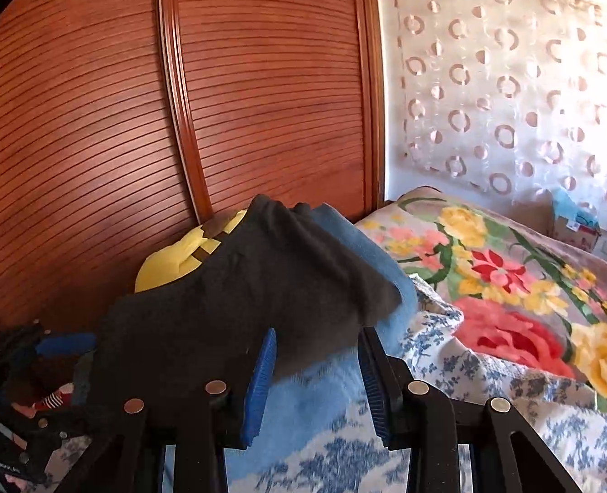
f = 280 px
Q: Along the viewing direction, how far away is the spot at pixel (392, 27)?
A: 147.5 cm.
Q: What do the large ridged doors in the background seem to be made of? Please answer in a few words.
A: Reddish-brown wood
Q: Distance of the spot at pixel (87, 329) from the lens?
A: 58.0 cm.
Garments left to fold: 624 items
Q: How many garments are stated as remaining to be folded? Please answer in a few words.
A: 624 items
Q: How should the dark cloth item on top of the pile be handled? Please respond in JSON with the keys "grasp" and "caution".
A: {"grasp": "Pinch a raised fold between the fingers and lift slowly.", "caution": "Avoid catching the blue cloth beneath it."}
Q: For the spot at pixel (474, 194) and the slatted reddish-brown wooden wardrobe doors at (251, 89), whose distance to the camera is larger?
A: The spot at pixel (474, 194).
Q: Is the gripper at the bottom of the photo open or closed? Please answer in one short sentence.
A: The gripper is open.
